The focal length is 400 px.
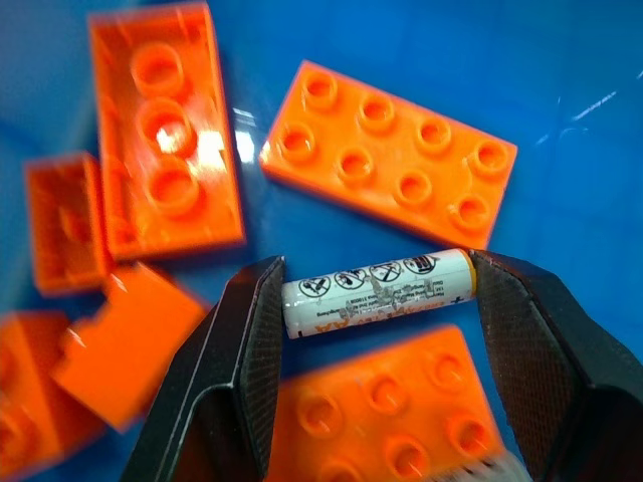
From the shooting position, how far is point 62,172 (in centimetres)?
9.5

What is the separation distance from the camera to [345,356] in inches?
4.09

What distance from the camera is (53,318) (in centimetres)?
9.1

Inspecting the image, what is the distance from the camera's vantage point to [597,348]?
0.061 meters

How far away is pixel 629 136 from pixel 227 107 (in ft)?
0.416

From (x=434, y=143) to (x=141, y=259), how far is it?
0.081m

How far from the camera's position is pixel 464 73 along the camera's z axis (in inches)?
4.86

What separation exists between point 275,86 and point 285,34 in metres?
0.018

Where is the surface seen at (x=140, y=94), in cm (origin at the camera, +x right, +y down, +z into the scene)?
(-4.4, -3.7, 9.9)

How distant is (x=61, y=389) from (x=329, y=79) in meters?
0.097

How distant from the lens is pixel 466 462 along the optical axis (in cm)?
8.9

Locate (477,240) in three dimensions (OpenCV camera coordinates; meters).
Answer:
(0.042, 0.000, 0.103)

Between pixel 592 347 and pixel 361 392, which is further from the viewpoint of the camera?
pixel 361 392

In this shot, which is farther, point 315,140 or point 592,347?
point 315,140

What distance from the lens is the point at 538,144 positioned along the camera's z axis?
12.2cm

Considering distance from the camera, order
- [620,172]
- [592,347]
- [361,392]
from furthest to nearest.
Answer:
[620,172]
[361,392]
[592,347]

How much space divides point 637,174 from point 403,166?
0.081 metres

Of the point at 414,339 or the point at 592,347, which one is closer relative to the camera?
the point at 592,347

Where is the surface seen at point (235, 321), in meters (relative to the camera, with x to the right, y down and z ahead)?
(-0.014, 0.014, 0.070)

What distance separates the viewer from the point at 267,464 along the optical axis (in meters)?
0.070

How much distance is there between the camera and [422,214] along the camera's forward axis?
103 millimetres

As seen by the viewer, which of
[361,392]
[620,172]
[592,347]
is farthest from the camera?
[620,172]

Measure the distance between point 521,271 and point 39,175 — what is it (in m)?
0.111
